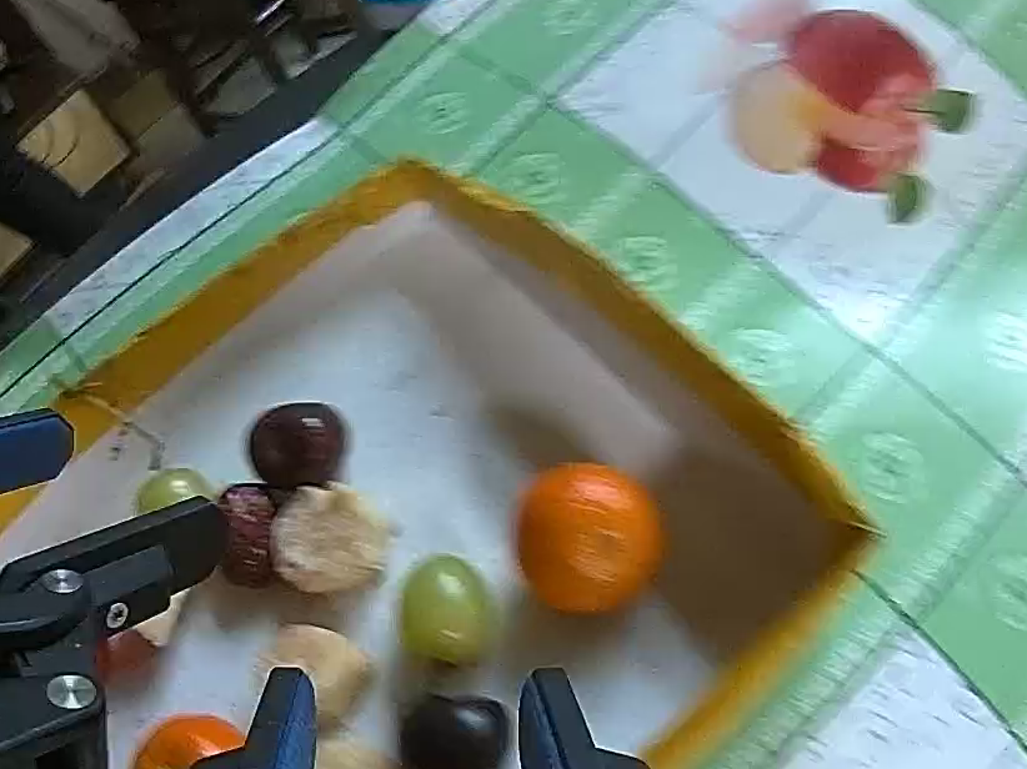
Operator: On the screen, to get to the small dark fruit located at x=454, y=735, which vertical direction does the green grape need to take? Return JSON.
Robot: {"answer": "down"}
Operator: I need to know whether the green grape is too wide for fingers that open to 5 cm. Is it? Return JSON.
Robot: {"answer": false}
